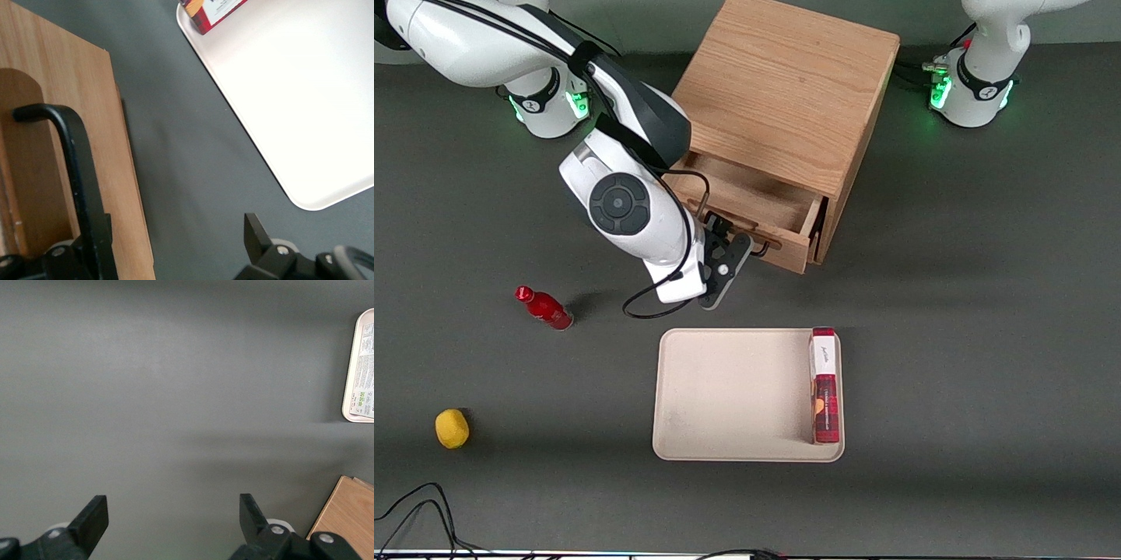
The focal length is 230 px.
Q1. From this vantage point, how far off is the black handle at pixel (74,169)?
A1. 4.3 inches.

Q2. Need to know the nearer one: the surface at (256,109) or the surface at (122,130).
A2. The surface at (122,130).

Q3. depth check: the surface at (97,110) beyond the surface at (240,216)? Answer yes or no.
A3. No.

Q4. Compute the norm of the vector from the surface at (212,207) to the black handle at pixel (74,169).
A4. 12.1 inches.

